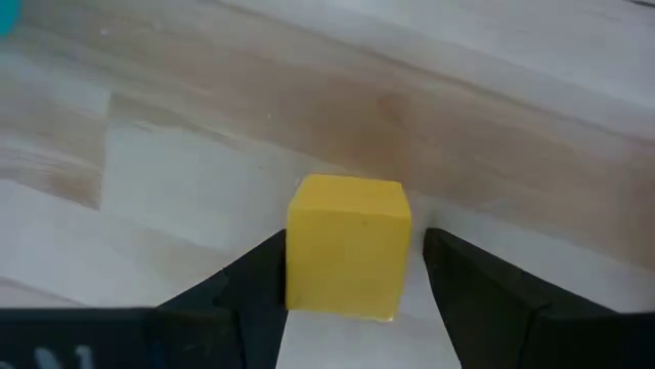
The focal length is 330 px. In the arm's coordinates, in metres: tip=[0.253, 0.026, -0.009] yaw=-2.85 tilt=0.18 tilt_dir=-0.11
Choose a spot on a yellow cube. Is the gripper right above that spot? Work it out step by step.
Yellow cube: pixel (349, 218)
Where the gripper would land: (365, 242)
Gap right in the picture: about -0.002 m
Gap up in the picture: about 0.019 m
Picture right, in the arm's axes = (cos(yaw), sin(yaw)) = (cos(-2.85), sin(-2.85)) = (-0.958, -0.287)
Picture up, in the arm's axes = (-sin(yaw), cos(yaw)) = (0.287, -0.958)
Move = gap right * picture right + gap up * picture up = -0.002 * (-0.958, -0.287) + 0.019 * (0.287, -0.958) = (0.007, -0.018) m
New position = tip + move = (0.253, 0.026) + (0.007, -0.018) = (0.260, 0.008) m
Length of the move = sqrt(0.007^2 + (-0.018)^2) = 0.019 m
Lined up (within 0.02 m)? 0.019 < 0.02, so yes
